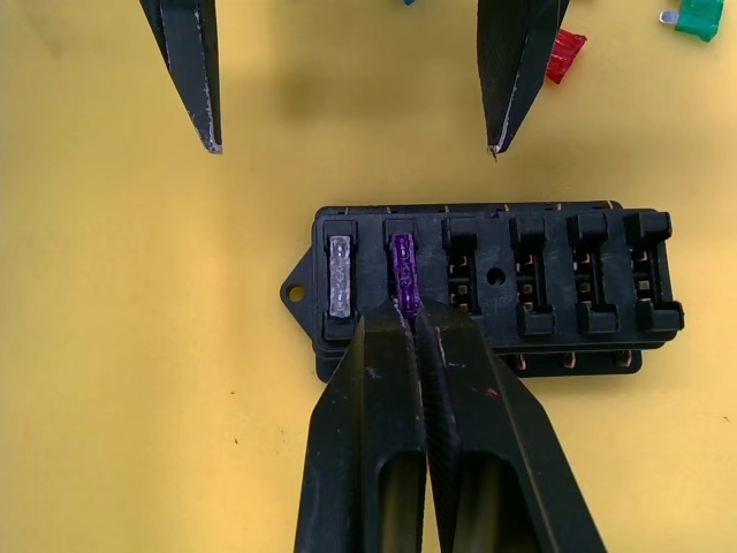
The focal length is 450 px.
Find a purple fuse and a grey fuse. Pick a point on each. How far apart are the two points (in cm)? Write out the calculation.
Purple fuse: at (401, 262), depth ~ 10.8 cm
Grey fuse: at (342, 277), depth ~ 10.6 cm
Difference in the image plane ~ 1.4 cm
Depth difference = 10.8 - 10.6 = 0.2 cm
Total distance = sqrt(difference in the image plane**2 + depth difference**2) = sqrt(1.4**2 + 0.2**2) = 1.4 cm
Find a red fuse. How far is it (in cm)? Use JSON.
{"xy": [561, 55], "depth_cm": 14.8}
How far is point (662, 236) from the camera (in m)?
0.111
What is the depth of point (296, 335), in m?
0.128
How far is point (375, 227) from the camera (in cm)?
11.2
